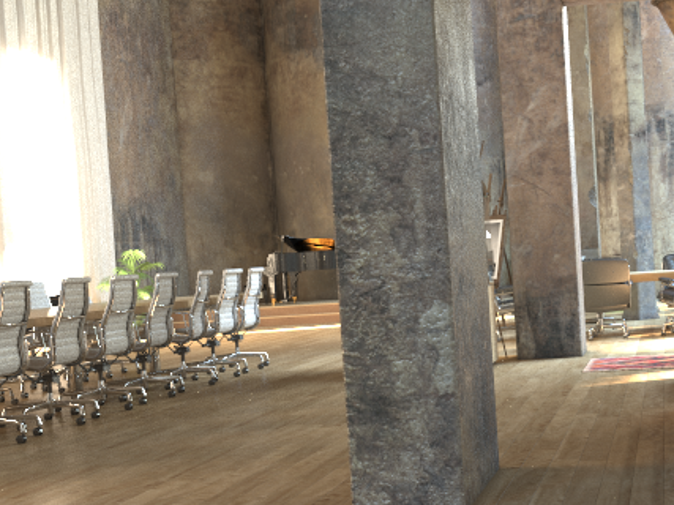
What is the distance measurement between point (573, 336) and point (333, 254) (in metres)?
13.2

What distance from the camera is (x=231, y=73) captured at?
28621mm

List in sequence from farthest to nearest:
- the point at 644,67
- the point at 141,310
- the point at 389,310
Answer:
the point at 644,67 → the point at 141,310 → the point at 389,310

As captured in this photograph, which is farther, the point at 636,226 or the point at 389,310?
the point at 636,226

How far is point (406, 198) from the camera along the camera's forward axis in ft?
17.6

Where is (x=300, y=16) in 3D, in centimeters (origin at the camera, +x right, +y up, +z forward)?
(-67, 460, 2766)

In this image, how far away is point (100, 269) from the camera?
23574 mm

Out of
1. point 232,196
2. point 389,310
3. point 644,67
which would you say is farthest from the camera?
point 232,196

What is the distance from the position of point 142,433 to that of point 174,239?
61.0 ft

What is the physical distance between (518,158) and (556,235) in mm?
807

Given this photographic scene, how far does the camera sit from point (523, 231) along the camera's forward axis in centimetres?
1293

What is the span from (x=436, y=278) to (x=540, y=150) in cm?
777

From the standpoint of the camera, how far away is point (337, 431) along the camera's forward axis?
8329 mm

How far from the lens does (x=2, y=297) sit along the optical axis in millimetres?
8925

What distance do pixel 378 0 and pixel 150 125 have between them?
21.7m

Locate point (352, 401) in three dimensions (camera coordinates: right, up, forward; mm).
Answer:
(63, -583, 5421)

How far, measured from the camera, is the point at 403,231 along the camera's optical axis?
5.37 metres

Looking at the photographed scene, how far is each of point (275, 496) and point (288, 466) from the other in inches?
35.6

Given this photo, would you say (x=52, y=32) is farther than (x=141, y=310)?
Yes

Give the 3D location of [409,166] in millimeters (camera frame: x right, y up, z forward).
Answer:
(282, 330, 5365)

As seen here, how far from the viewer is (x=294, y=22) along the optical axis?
91.2 ft

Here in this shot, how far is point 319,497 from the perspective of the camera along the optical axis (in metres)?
5.97

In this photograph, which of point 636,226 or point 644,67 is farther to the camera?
point 644,67
